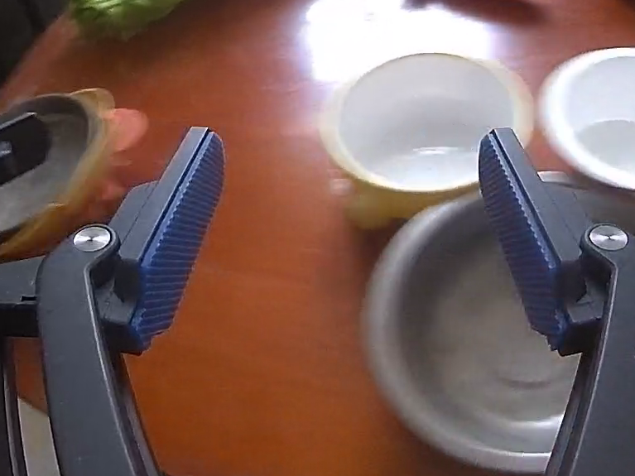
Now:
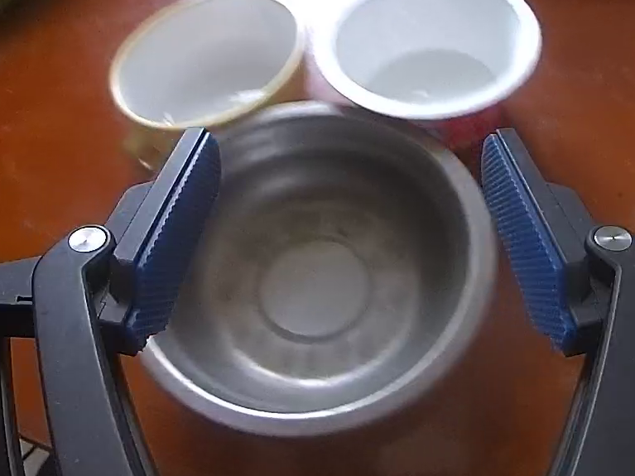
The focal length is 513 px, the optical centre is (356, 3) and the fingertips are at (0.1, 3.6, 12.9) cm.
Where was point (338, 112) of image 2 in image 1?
[569, 181]
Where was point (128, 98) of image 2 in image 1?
[346, 150]
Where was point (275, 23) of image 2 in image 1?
[481, 86]
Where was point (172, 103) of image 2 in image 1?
[381, 156]
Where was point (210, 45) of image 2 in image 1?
[416, 100]
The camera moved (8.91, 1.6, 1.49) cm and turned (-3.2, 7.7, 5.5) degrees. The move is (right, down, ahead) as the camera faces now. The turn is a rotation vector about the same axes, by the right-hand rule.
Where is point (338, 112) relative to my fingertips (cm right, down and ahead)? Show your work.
Match in image 1: (569, 181)
Lens distortion: too large to triangulate
Estimated depth ≈ 22.7 cm
Right of the camera = (x − centre x) × depth ÷ focal length = (338 − 356) × 22.7 ÷ 513 = -0.8 cm
Down from the camera = (y − centre y) × depth ÷ focal length = (112 − 3) × 22.7 ÷ 513 = 4.8 cm
Offset = (right, down, depth) − fingertips = (-0.8, 4.8, 22.7) − (0.1, 3.6, 12.9) = (-0.9, 1.2, 9.8) cm
Between the fingers? no
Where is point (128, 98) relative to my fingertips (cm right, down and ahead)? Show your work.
Match in image 1: (346, 150)
Lens distortion: too large to triangulate
Estimated depth ≈ 26.1 cm
Right of the camera ≈ -12.7 cm
Down from the camera ≈ 5.3 cm
Offset = (right, down, depth) − fingertips = (-12.7, 5.3, 26.1) − (0.1, 3.6, 12.9) = (-12.8, 1.7, 13.2) cm
Between the fingers? no
